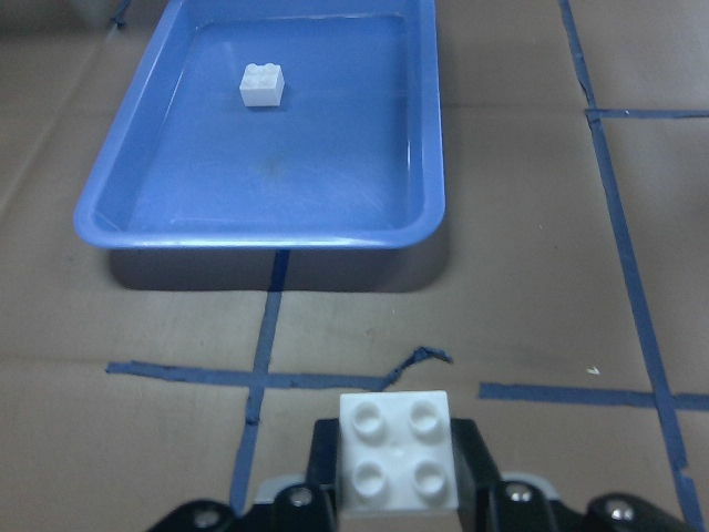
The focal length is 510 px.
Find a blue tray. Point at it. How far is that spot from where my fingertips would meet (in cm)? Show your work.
Where the fingertips would meet: at (395, 455), depth ~ 16.0 cm
Blue tray: at (338, 166), depth ~ 41.4 cm
Forward = object depth - fingertip depth = 41.4 - 16.0 = 25.4 cm
Right of the fingertips ~ -2.9 cm
Down from the fingertips ~ -13.7 cm
Straight-line distance = sqrt(forward**2 + right**2 + down**2) = sqrt(25.4**2 + (-2.9)**2 + (-13.7)**2) = 29.0 cm
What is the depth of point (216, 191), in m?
0.410
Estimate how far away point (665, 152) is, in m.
0.397
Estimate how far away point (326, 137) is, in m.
0.435
